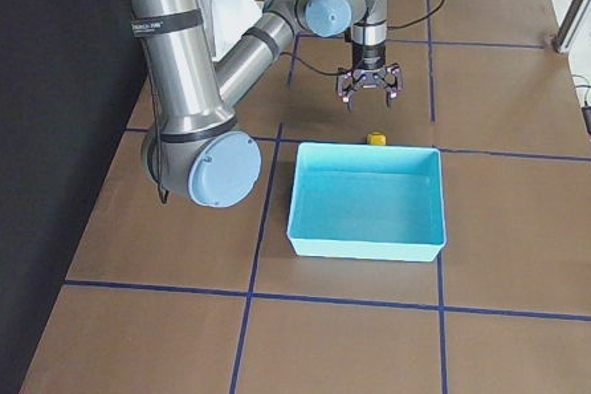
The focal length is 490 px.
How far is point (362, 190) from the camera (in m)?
1.161
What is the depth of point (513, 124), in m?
1.291
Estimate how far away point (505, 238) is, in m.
1.098
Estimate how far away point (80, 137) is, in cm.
123.8
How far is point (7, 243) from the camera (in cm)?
98.8
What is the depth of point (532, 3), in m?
1.574
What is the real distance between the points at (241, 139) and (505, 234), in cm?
67.8
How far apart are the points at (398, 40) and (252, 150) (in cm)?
87.0
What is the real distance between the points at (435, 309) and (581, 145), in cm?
59.2
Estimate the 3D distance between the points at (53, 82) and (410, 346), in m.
0.957
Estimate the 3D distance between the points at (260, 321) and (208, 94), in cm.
51.8
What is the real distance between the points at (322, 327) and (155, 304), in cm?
34.9
